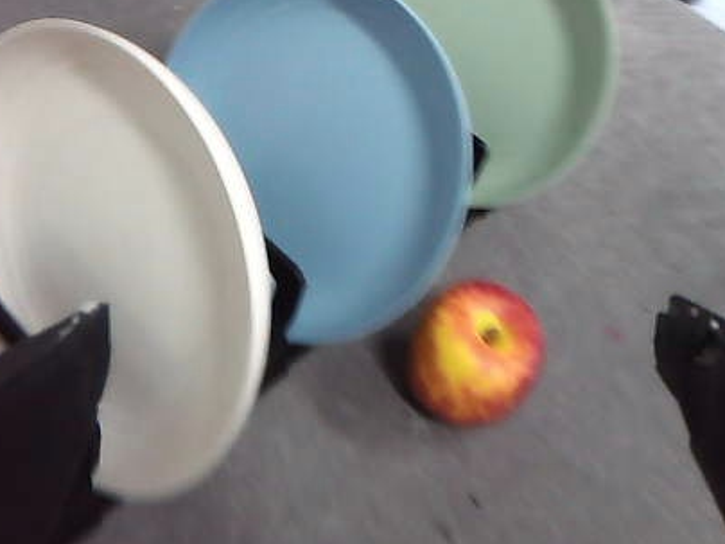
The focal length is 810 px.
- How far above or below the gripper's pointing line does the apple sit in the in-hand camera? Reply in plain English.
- In the gripper's frame, the apple's up/down displacement from the approach line is 17.2 cm down.
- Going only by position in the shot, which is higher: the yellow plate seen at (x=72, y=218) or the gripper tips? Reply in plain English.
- The yellow plate seen at (x=72, y=218) is higher in the shot.
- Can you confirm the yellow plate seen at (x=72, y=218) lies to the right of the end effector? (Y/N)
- N
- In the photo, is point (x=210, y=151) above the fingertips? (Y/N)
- Y.
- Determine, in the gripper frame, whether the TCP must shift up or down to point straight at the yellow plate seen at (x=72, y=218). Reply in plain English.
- For pointing at the yellow plate seen at (x=72, y=218), the required vertical shift in the tool frame is down.
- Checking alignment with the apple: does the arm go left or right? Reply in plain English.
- To grasp the apple, the jaws have to slide right.
